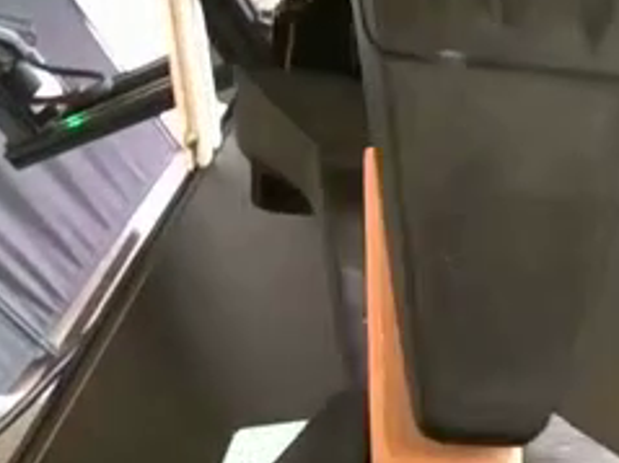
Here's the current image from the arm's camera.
Operator: Looking at this photo, what's the depth of the spot at 436,417? Report lengths in millimetres. Roughly is fine. Spell it out.
Robot: Eighty-one millimetres.
Operator: Which of these is closer to the viewer: the spot at 94,19 or the spot at 581,187?
Robot: The spot at 581,187.
Operator: Of the two, the spot at 516,422 and the spot at 578,391, which one is farther back?
Robot: The spot at 578,391.
Operator: What is the direct line distance between the spot at 265,376 and the spot at 514,327? Report lengths in millimetres. Roughly is fine. Spell it out.
Robot: Two hundred eighty-one millimetres.
